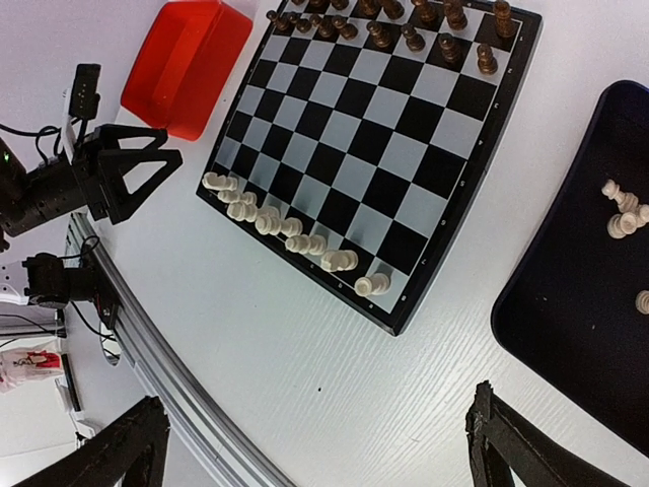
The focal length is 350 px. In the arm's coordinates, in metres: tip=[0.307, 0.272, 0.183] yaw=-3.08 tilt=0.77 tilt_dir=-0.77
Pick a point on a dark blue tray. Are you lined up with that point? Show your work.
Dark blue tray: pixel (564, 315)
Spot straight below the gripper: (449, 325)
Error right in the picture: about 0.089 m
Error up in the picture: about 0.008 m
Picture right, in the arm's axes = (cos(yaw), sin(yaw)) = (cos(-3.08), sin(-3.08)) = (-0.998, -0.062)
Picture up, in the arm's axes = (-sin(yaw), cos(yaw)) = (0.062, -0.998)
Move = error right * picture right + error up * picture up = 0.089 * (-0.998, -0.062) + 0.008 * (0.062, -0.998) = (-0.088, -0.014) m
New position = tip + move = (0.307, 0.272) + (-0.088, -0.014) = (0.219, 0.258) m
Distance to move = sqrt((-0.088)^2 + (-0.014)^2) = 0.089 m
Lined up (within 0.02 m)? 0.089 >= 0.02, so no
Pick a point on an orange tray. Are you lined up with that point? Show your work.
Orange tray: pixel (181, 93)
Spot straight below the gripper: (449, 325)
Error right in the picture: about -0.269 m
Error up in the picture: about 0.254 m
Picture right, in the arm's axes = (cos(yaw), sin(yaw)) = (cos(-3.08), sin(-3.08)) = (-0.998, -0.062)
Picture up, in the arm's axes = (-sin(yaw), cos(yaw)) = (0.062, -0.998)
Move = error right * picture right + error up * picture up = -0.269 * (-0.998, -0.062) + 0.254 * (0.062, -0.998) = (0.284, -0.237) m
New position = tip + move = (0.307, 0.272) + (0.284, -0.237) = (0.591, 0.035) m
Distance to move = sqrt(0.284^2 + (-0.237)^2) = 0.370 m
Lined up (within 0.02 m)? 0.370 >= 0.02, so no
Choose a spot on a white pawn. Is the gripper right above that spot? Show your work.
White pawn: pixel (375, 284)
Spot straight below the gripper: (449, 325)
Error right in the picture: about -0.047 m
Error up in the picture: about 0.034 m
Picture right, in the arm's axes = (cos(yaw), sin(yaw)) = (cos(-3.08), sin(-3.08)) = (-0.998, -0.062)
Picture up, in the arm's axes = (-sin(yaw), cos(yaw)) = (0.062, -0.998)
Move = error right * picture right + error up * picture up = -0.047 * (-0.998, -0.062) + 0.034 * (0.062, -0.998) = (0.049, -0.031) m
New position = tip + move = (0.307, 0.272) + (0.049, -0.031) = (0.356, 0.241) m
Distance to move = sqrt(0.049^2 + (-0.031)^2) = 0.058 m
Lined up (within 0.02 m)? 0.058 >= 0.02, so no
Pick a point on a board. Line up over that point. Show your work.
Board: pixel (368, 141)
Spot straight below the gripper: (449, 325)
Error right in the picture: about -0.055 m
Error up in the picture: about 0.149 m
Picture right, in the arm's axes = (cos(yaw), sin(yaw)) = (cos(-3.08), sin(-3.08)) = (-0.998, -0.062)
Picture up, in the arm's axes = (-sin(yaw), cos(yaw)) = (0.062, -0.998)
Move = error right * picture right + error up * picture up = -0.055 * (-0.998, -0.062) + 0.149 * (0.062, -0.998) = (0.064, -0.145) m
New position = tip + move = (0.307, 0.272) + (0.064, -0.145) = (0.371, 0.127) m
Distance to move = sqrt(0.064^2 + (-0.145)^2) = 0.158 m
Already lined up (within 0.02 m)? 0.158 >= 0.02, so no
